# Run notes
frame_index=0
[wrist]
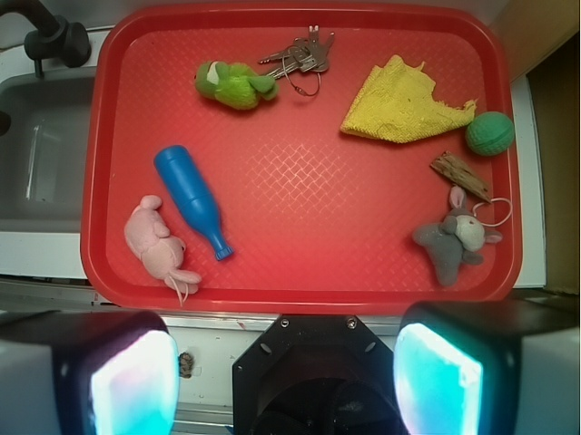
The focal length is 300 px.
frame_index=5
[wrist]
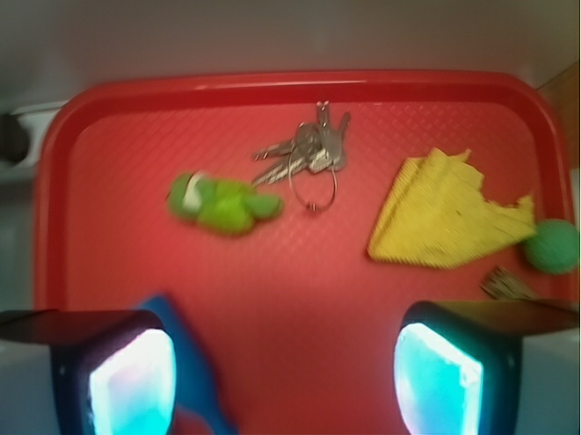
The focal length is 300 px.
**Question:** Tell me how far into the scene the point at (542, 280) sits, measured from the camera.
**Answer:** Around 223 millimeters.

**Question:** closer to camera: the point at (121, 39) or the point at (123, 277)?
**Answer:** The point at (121, 39).

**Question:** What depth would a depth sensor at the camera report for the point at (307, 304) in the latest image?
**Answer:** Around 225 millimeters.

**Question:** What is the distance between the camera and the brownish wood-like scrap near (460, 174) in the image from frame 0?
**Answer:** Around 276 millimeters.

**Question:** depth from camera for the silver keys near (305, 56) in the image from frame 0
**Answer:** Around 298 millimeters.

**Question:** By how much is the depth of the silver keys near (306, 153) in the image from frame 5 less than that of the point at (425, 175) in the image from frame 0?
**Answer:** 55 millimeters.

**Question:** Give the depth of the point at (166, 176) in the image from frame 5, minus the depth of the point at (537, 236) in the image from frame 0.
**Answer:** -48 millimeters.

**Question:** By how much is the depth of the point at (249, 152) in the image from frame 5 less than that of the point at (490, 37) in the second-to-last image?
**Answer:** 46 millimeters.

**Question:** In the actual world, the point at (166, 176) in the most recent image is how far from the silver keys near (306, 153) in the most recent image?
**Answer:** Around 111 millimeters.

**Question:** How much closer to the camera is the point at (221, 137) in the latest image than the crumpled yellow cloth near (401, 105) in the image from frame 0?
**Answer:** 36 millimeters.

